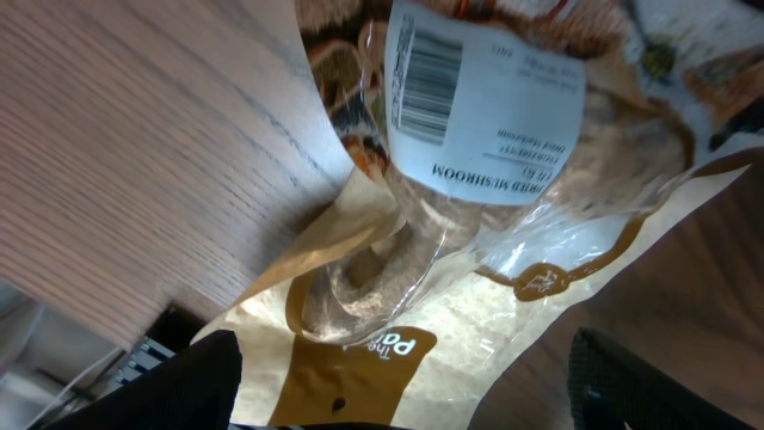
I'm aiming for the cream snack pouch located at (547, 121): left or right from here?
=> right
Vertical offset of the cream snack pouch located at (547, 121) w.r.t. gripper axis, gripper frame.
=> 5.2 cm up
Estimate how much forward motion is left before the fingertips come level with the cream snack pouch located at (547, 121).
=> 2.0 cm
